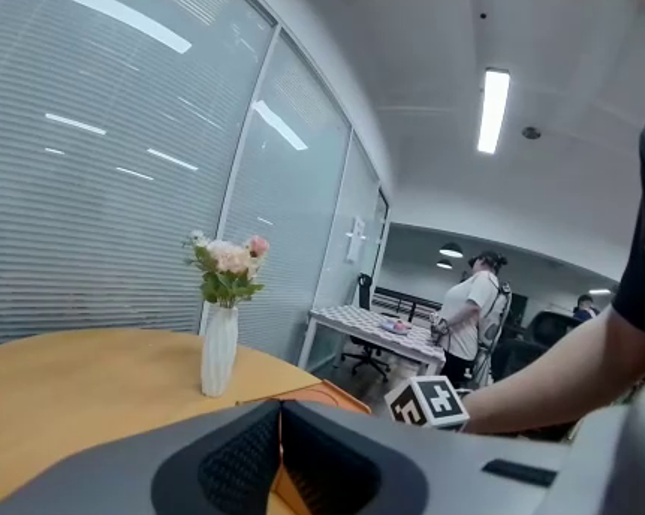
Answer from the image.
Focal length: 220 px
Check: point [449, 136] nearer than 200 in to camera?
yes
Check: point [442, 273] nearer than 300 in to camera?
yes
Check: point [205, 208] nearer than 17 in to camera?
no
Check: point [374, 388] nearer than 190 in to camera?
yes
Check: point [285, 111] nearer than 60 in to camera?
yes
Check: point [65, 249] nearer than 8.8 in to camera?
no
